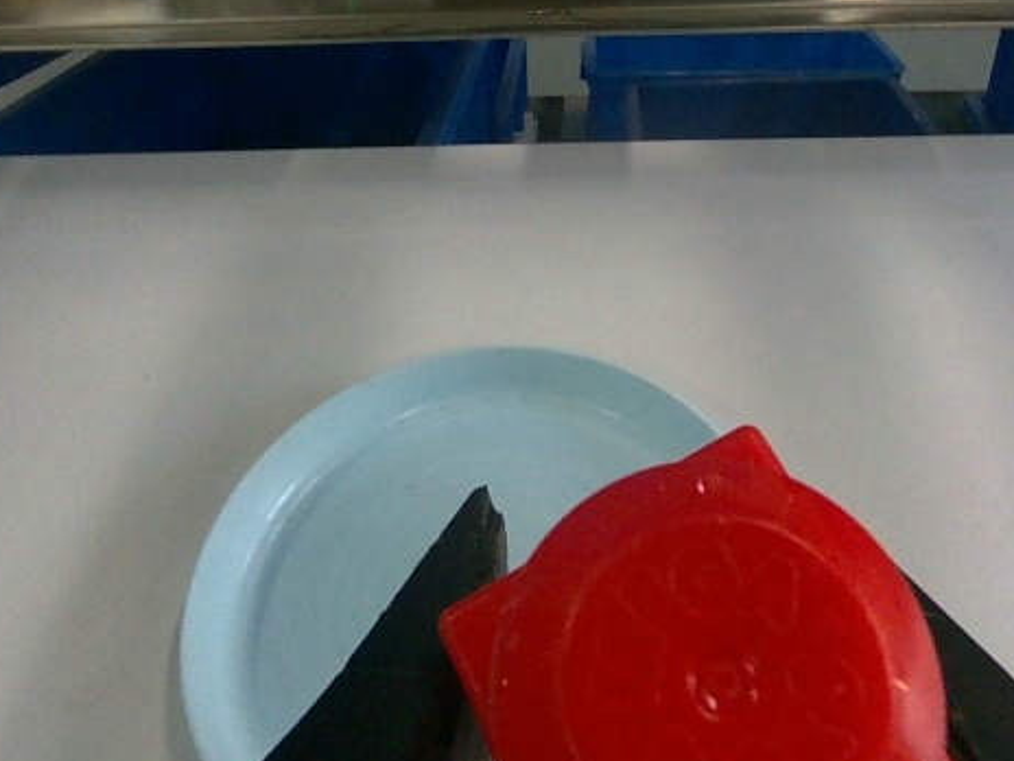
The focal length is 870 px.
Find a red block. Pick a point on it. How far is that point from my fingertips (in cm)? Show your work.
Where the fingertips would meet: at (653, 519), depth ≈ 10.1 cm
Red block: at (702, 652), depth ≈ 6.3 cm
Ahead = object depth − fingertip depth = 6.3 − 10.1 = -3.8 cm
Right of the fingertips ≈ 0.0 cm
Down from the fingertips ≈ 0.1 cm
Total distance = √(ahead² + right² + down²) = √((-3.8)² + 0.0² + 0.1²) = 3.8 cm
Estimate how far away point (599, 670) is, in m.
0.063
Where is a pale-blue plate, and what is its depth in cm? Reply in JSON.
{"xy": [331, 545], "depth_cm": 29.1}
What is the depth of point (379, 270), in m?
0.403
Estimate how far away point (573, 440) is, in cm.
32.1
